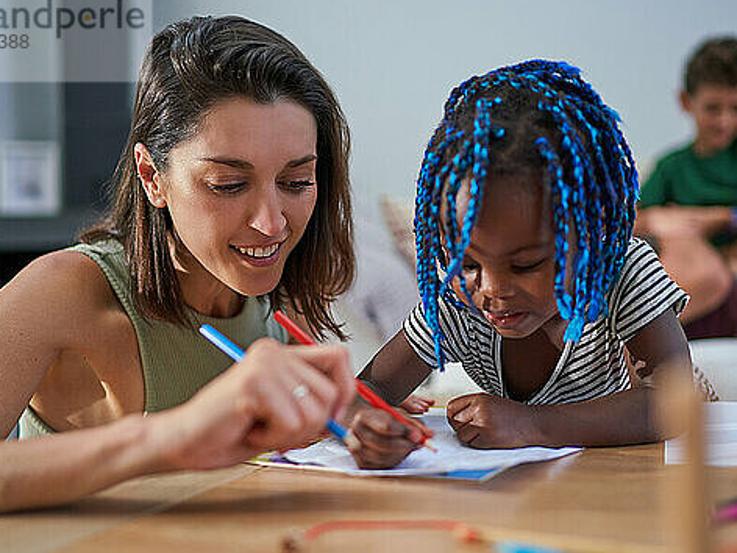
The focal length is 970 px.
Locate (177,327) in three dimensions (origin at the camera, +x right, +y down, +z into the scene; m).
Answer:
(-0.25, 0.07, 1.25)

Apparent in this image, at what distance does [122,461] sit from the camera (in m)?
0.70

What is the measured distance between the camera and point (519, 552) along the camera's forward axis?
56 centimetres

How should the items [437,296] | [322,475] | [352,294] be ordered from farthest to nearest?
[352,294] > [437,296] > [322,475]

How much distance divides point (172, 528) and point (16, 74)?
287cm

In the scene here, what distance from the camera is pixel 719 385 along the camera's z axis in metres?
2.41

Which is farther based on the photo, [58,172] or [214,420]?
[58,172]

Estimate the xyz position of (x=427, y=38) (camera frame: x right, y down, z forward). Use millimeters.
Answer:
(175, -710, 2898)

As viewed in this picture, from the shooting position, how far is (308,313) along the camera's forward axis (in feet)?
4.45

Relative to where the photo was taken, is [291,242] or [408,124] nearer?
[291,242]

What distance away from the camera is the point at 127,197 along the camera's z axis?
1284mm

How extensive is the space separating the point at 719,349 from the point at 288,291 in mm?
1586

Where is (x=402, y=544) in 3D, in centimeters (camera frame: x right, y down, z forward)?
(2, 17, 60)

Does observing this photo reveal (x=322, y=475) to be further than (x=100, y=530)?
Yes

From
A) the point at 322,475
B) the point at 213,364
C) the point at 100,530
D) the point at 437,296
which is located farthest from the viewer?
the point at 213,364

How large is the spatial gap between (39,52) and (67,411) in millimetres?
2238

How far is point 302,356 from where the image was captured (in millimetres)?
739

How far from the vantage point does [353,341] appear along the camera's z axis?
2733mm

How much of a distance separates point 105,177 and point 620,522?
273cm

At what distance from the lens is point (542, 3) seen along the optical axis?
287 cm

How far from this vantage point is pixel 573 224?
944mm

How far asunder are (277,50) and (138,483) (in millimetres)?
600

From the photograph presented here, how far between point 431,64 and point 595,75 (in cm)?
48
